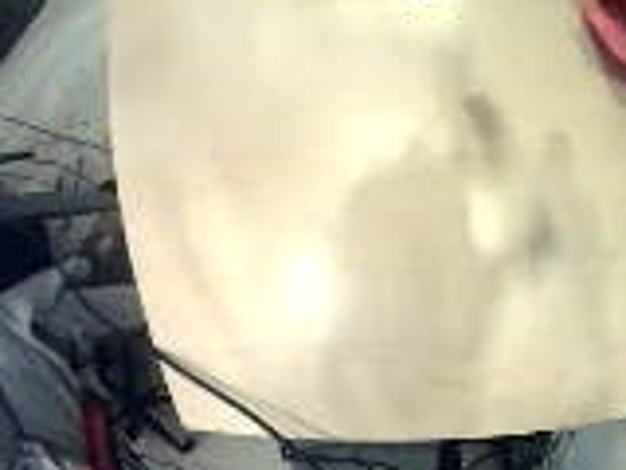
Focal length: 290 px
In this image, the depth of point (60,287) is roughly sixty-nine centimetres.
The camera sees point (361,260) at a depth of nineteen centimetres.
Relative to the camera, point (491,119) sits at a depth of seventeen centimetres.
The estimated depth of point (545,295) from the camera is sixteen centimetres.
The distance of point (545,295) from point (107,436) is about one hundred twelve centimetres.
The estimated depth of point (107,436) from the camera is sixty-six centimetres.
